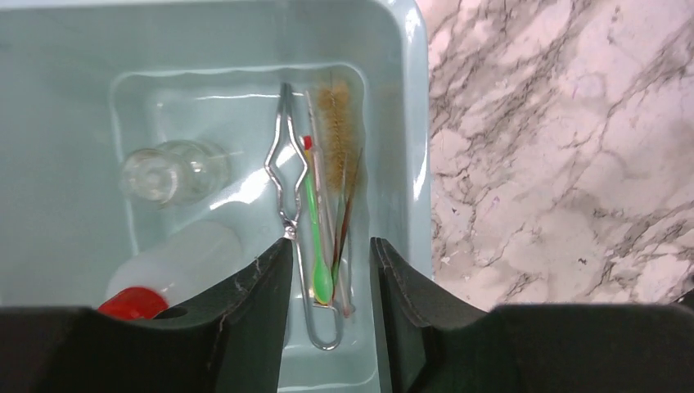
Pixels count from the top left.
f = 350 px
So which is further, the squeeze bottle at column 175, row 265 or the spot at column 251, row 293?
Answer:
the squeeze bottle at column 175, row 265
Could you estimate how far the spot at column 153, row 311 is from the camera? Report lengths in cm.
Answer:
18.8 centimetres
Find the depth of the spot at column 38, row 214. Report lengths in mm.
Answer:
186 millimetres
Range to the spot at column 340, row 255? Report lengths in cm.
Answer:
31.1 centimetres
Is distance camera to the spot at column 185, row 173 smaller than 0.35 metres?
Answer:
yes
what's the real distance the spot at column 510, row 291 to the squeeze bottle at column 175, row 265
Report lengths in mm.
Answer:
287 millimetres
